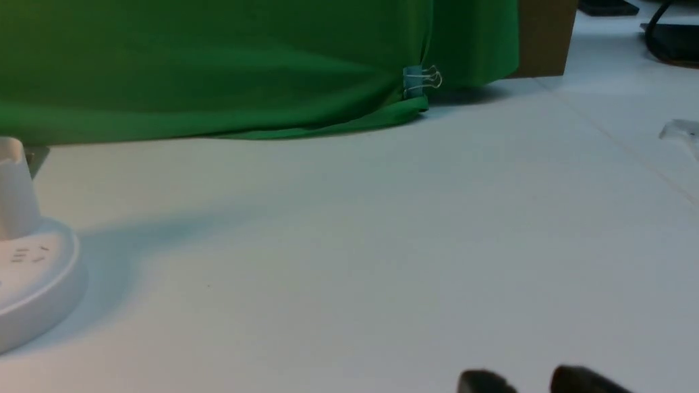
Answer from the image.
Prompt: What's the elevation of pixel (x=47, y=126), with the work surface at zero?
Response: 2.5 centimeters

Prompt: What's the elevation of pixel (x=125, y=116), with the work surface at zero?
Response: 2.8 centimeters

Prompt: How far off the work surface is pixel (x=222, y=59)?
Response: 7.9 centimeters

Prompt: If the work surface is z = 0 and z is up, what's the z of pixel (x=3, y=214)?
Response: 5.2 centimeters

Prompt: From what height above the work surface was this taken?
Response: 24.4 centimeters

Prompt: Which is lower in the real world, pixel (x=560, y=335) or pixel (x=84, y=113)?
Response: pixel (x=560, y=335)

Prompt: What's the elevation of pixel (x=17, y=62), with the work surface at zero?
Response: 9.0 centimeters

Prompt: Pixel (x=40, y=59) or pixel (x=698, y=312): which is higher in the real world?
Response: pixel (x=40, y=59)

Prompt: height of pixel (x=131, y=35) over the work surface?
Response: 10.8 centimeters

